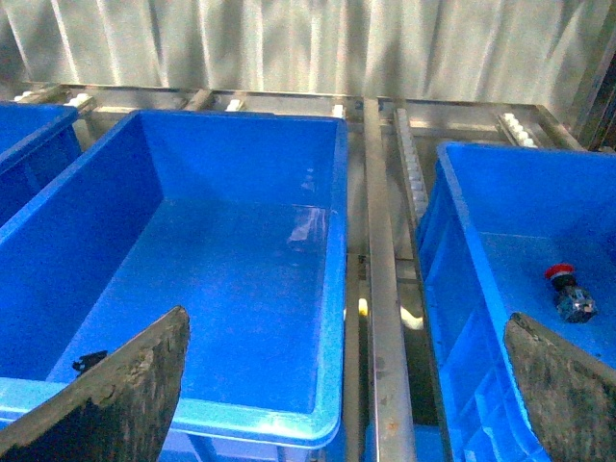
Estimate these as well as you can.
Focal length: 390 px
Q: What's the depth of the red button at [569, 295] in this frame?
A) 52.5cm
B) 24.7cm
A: A
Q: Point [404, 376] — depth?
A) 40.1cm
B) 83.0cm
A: A
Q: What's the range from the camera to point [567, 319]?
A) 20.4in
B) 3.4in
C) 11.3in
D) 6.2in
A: A
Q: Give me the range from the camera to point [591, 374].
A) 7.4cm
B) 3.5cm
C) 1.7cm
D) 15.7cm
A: A
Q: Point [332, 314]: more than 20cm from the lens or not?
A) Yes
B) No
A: A
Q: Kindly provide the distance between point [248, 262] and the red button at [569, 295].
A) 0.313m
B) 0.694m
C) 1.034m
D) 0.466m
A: D
